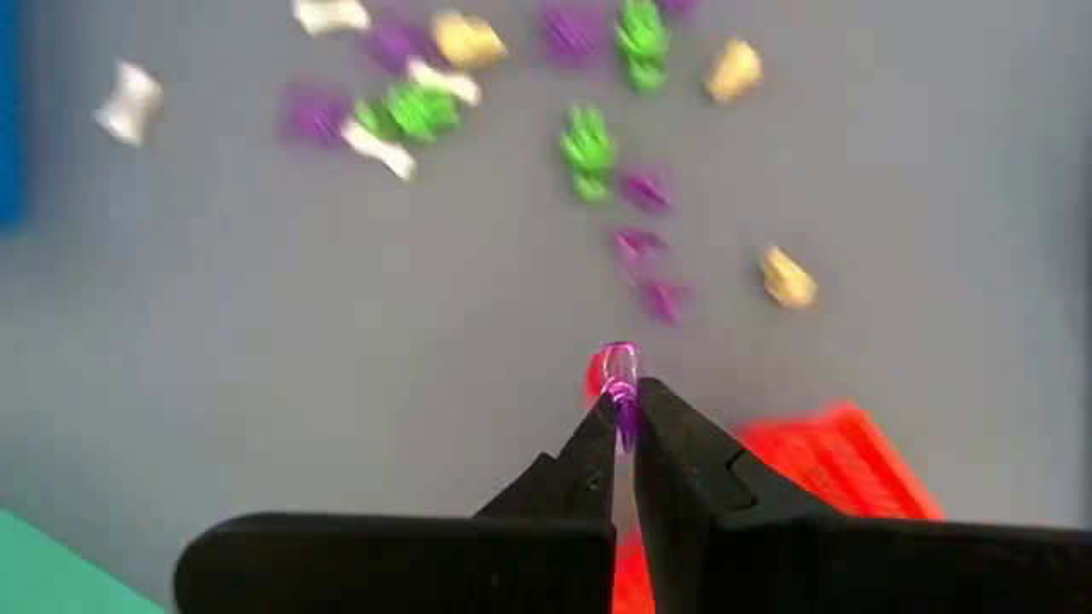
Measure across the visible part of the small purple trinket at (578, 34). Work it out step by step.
Actual size ≈ 2.5 cm
Endpoints: (543, 34), (603, 34)
Size in pixels = 603 − 543 = 60 px
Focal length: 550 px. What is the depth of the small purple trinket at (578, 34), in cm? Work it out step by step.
Depth = focal length × actual size ÷ size in pixels = 550 × 2.5 ÷ 60 = 22.9 cm
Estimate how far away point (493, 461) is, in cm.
21.9
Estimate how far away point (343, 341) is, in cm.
21.0
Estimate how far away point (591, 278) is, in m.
0.227
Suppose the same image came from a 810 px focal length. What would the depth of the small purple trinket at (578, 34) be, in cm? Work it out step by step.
Depth = focal length × actual size ÷ size in pixels = 810 × 2.5 ÷ 60 = 33.8 cm
